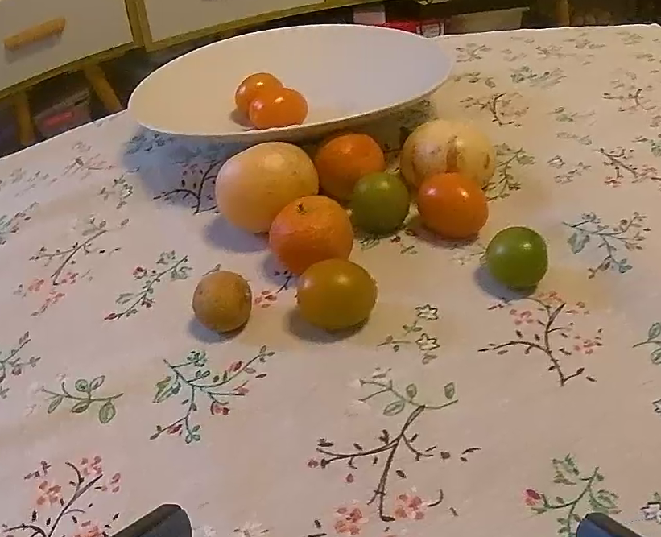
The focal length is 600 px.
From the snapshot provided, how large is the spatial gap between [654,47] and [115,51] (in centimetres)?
95.4

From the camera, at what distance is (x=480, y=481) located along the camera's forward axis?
180 millimetres

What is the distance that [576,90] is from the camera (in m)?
0.412

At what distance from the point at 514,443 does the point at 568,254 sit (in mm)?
117

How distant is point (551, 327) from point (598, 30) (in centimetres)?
46.4

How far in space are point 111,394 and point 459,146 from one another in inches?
7.95

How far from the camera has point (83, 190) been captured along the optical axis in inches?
13.93

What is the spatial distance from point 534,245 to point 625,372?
0.219 ft

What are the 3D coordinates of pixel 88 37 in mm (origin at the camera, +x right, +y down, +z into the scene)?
(-471, -464, 1043)

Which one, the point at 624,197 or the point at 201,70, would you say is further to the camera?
the point at 201,70

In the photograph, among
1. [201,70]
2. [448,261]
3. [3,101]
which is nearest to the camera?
[448,261]

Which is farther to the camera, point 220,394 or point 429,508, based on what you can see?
point 220,394

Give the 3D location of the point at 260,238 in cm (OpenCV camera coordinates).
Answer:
(-3.5, -1.5, 30.1)

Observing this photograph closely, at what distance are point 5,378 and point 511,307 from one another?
227mm

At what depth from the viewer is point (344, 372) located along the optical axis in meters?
0.225

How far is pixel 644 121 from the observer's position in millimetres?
369

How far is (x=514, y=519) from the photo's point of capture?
0.166 m

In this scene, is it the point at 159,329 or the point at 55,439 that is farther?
the point at 159,329

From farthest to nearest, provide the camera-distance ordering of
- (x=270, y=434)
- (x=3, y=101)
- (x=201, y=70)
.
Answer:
(x=3, y=101) > (x=201, y=70) > (x=270, y=434)

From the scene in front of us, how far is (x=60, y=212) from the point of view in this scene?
344 millimetres

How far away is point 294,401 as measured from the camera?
0.216m

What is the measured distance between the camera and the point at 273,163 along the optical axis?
0.280 metres

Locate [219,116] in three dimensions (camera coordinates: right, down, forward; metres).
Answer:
(-0.076, -0.105, 0.398)
